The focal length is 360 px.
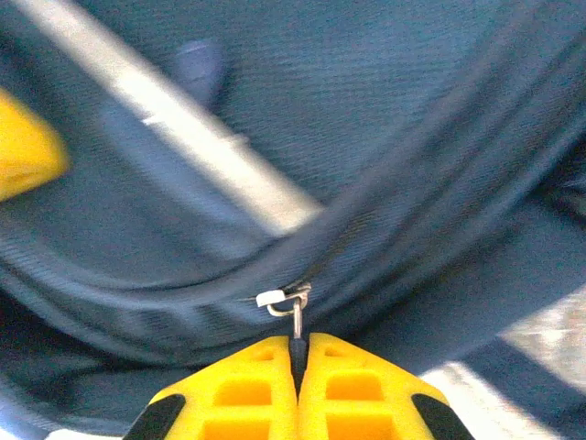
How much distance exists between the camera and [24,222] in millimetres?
99

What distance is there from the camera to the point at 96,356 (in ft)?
0.385

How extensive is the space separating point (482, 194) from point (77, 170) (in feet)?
0.367

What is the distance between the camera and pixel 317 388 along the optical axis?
6.6cm

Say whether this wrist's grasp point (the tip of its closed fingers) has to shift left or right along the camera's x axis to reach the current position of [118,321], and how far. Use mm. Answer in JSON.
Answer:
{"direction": "left", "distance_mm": 54}

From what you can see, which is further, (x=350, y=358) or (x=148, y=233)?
(x=148, y=233)

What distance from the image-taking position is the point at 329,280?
96 millimetres

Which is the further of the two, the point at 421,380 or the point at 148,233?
the point at 148,233

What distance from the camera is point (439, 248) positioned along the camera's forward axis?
0.102 meters

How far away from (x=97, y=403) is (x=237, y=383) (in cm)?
6.7

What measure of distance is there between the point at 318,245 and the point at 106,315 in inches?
2.70

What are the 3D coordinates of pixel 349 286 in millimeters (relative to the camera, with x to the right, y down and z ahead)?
(15, 18, 100)

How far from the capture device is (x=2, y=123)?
0.281 feet

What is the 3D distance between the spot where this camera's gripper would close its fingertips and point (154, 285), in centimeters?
4.4

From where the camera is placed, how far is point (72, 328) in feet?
0.360

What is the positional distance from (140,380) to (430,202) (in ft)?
0.342

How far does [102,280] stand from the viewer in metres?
0.099

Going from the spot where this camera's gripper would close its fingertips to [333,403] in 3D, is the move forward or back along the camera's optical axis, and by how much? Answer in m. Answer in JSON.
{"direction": "back", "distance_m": 0.032}

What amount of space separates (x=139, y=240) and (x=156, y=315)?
0.023 m

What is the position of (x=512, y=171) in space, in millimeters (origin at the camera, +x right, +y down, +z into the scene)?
(57, -13, 93)

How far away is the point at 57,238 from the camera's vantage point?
0.331 ft

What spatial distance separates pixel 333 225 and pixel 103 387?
0.091 m

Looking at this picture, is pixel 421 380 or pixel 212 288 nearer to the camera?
pixel 421 380

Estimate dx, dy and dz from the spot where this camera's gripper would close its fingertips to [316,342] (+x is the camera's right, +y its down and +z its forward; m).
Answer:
(0.004, -0.006, -0.007)

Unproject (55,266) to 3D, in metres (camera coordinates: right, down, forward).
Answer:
(-0.068, 0.013, 0.100)
